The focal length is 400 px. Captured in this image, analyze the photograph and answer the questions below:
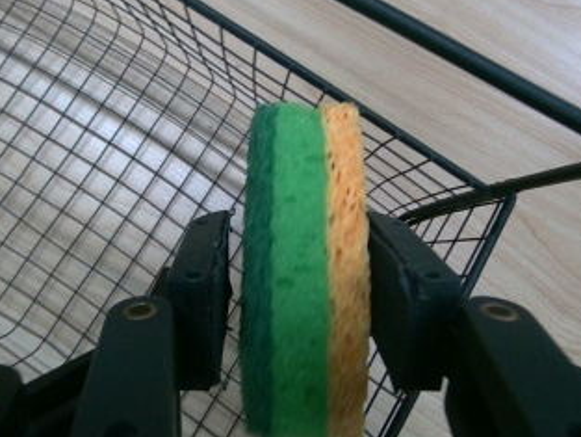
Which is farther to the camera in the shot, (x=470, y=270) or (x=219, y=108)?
(x=219, y=108)

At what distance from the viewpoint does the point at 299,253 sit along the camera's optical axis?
79 mm

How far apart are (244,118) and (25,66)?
0.108 meters

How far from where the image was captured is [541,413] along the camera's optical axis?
1.96 inches

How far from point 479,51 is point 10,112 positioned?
0.236 metres

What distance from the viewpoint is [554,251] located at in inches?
8.09

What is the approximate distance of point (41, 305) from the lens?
0.168m

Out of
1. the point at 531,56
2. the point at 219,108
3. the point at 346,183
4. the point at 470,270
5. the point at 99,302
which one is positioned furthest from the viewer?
the point at 531,56

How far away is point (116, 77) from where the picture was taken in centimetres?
18.7

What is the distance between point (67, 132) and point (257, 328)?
0.510 ft

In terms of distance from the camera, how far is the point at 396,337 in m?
0.077

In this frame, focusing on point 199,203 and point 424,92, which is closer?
point 199,203

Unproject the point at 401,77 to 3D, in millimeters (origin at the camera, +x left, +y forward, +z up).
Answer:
(-56, 209, 72)

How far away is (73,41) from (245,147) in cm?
10.0

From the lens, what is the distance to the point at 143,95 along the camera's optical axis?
18.8 centimetres

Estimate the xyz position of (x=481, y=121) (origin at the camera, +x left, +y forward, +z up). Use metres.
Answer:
(-0.096, 0.211, 0.049)

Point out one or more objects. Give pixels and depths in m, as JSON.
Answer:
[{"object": "sponge", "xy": [303, 274], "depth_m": 0.078}]

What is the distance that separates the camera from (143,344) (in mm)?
59
